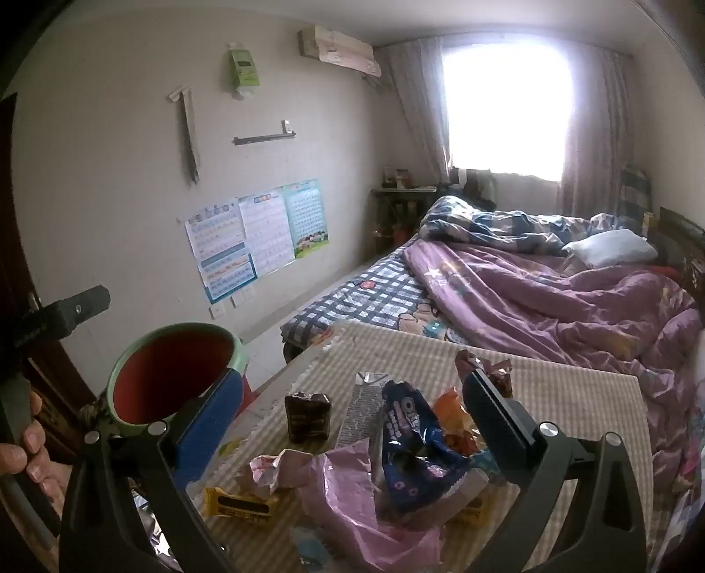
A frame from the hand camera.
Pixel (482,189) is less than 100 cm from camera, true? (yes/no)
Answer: No.
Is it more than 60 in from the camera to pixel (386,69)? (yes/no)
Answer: Yes.
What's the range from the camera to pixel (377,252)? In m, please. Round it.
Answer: 3.04 m.
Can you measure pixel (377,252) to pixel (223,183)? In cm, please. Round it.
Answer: 194 cm.
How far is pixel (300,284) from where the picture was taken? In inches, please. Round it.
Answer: 86 in.
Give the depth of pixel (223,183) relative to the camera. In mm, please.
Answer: 1445 mm.
